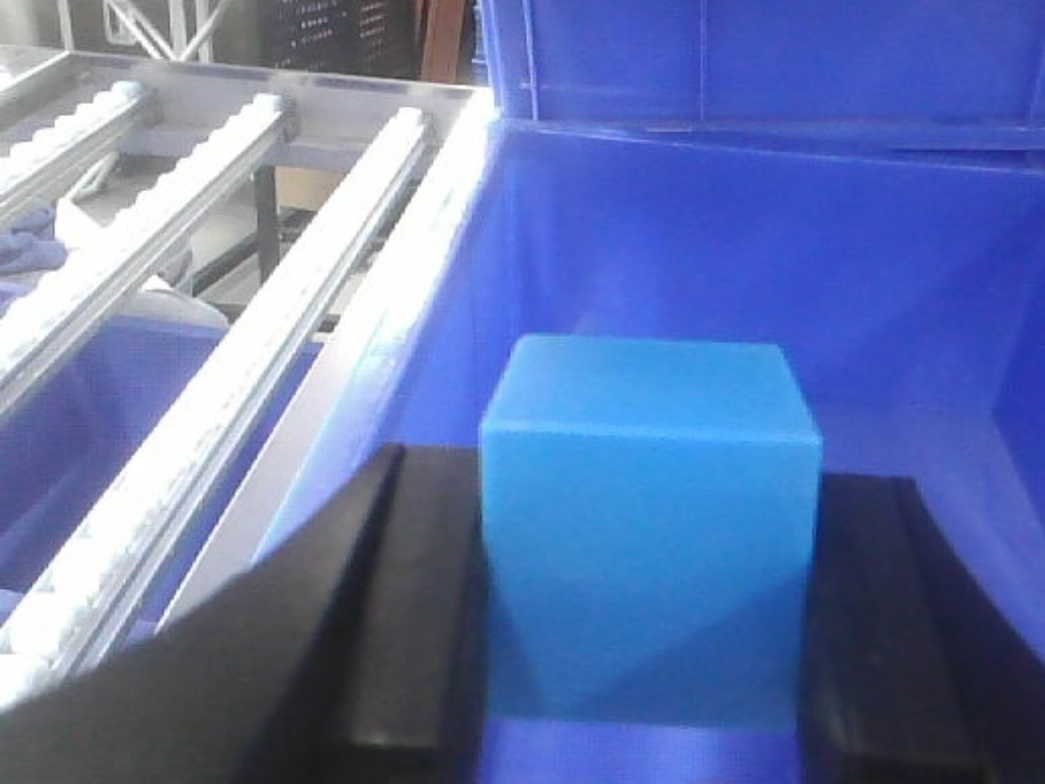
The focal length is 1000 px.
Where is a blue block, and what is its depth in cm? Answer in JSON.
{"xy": [651, 468], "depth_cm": 9.9}
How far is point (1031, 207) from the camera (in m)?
0.57
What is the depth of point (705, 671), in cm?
10.8
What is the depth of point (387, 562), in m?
0.09
